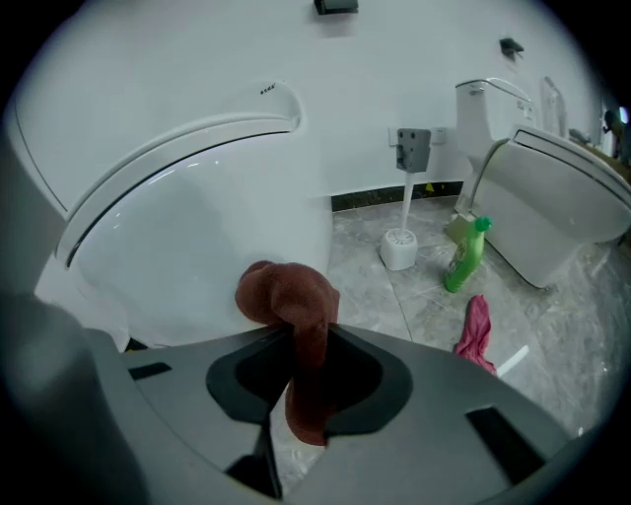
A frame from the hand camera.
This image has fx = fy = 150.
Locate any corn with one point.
The camera can't see the corn from here.
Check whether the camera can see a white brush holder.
yes
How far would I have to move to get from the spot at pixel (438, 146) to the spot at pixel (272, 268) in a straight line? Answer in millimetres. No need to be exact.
It comes to 987 mm.
